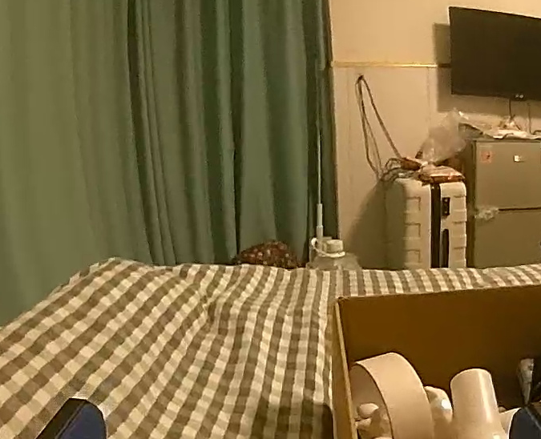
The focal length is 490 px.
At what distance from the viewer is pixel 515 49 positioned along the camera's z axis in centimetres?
212.9

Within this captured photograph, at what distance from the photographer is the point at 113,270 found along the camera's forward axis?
1.434 ft

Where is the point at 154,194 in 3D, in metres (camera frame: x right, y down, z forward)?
(-0.551, -0.124, 2.301)

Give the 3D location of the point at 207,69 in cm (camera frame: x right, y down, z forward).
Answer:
(-30.7, -72.8, 230.4)

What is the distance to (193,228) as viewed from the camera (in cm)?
241.4

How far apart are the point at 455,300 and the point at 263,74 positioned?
2132 millimetres

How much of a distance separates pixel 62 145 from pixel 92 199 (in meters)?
0.282

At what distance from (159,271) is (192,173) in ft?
6.259

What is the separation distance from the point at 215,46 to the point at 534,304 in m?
2.172

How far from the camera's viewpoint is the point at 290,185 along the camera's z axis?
7.946 ft

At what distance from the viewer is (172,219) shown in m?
2.377

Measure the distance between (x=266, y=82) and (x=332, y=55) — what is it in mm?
344

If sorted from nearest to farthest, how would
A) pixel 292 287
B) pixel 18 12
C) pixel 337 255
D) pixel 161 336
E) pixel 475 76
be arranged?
pixel 161 336, pixel 292 287, pixel 18 12, pixel 337 255, pixel 475 76

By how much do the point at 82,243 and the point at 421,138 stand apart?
1.594 meters

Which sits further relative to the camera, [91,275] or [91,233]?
[91,233]

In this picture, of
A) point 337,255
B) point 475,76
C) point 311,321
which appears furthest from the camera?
point 475,76

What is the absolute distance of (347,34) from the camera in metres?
2.232

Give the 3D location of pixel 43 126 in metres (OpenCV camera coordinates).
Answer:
(-0.643, -0.273, 1.280)

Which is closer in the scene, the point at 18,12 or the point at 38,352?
the point at 38,352

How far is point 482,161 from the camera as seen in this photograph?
1.905m

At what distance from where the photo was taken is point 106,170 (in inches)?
71.89

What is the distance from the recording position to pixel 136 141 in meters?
2.244

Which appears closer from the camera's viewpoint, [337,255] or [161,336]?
[161,336]
